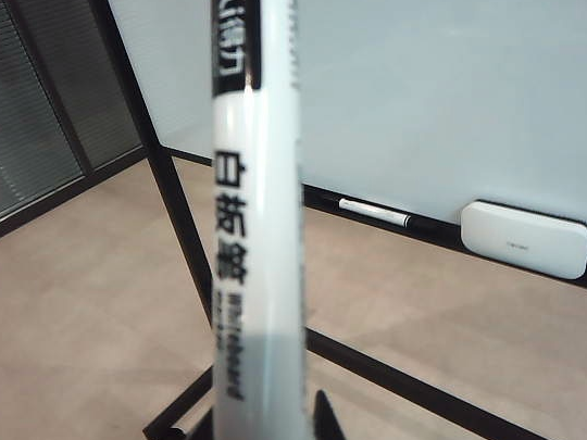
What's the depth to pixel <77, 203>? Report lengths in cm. Roughly 243.2 centimetres from the viewpoint.
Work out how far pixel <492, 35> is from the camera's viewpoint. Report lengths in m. 0.441 metres, roughly.
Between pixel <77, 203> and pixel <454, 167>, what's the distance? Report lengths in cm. Approximately 224.1 centimetres.
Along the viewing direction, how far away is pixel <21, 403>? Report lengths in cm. 142.3 centimetres or so.
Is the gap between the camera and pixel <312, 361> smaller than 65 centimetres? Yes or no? no
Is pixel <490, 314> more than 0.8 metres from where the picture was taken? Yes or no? yes
